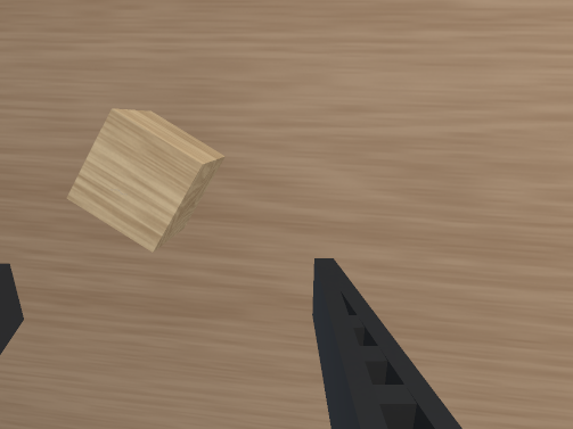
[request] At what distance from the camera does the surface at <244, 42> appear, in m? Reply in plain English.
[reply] The z-distance from the camera to the surface at <244, 42> is 0.136 m.
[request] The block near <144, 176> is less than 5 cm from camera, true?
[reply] no
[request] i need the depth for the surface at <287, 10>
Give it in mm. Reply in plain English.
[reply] Looking through the camera, the surface at <287, 10> is about 134 mm away.
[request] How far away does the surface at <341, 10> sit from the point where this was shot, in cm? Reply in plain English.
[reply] Looking through the camera, the surface at <341, 10> is about 13.3 cm away.
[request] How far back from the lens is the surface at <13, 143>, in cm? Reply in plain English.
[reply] The camera is separated from the surface at <13, 143> by 14.9 cm.
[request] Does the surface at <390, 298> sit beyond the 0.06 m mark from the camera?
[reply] yes
